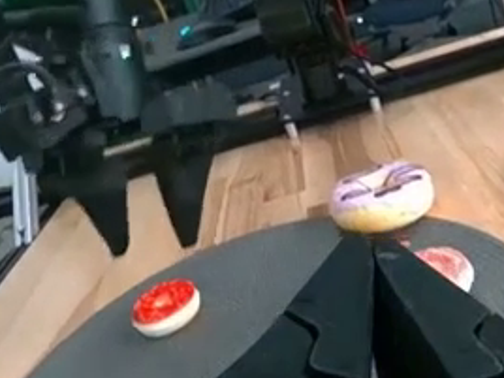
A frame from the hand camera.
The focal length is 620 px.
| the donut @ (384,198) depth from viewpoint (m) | 0.466 |
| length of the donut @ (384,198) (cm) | 8.2 |
